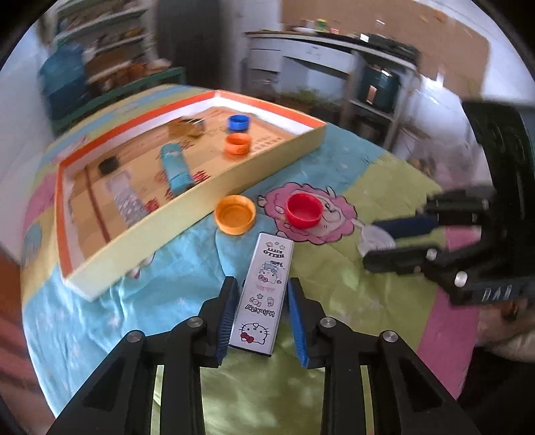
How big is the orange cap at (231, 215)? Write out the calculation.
Actual span ~ 3.1 cm
Opposite edges: (214, 215), (255, 215)
Span in pixels = 255 - 214 = 41 px
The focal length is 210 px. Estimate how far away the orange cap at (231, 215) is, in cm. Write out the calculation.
Distance from the camera = focal length * actual span / span in pixels = 210 * 3.1 / 41 = 15.9 cm
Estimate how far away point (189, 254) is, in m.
0.139
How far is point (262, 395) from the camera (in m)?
0.085
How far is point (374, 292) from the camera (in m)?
0.127
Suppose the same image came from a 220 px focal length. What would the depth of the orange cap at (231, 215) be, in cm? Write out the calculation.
Distance from the camera = focal length * actual span / span in pixels = 220 * 3.1 / 41 = 16.6 cm
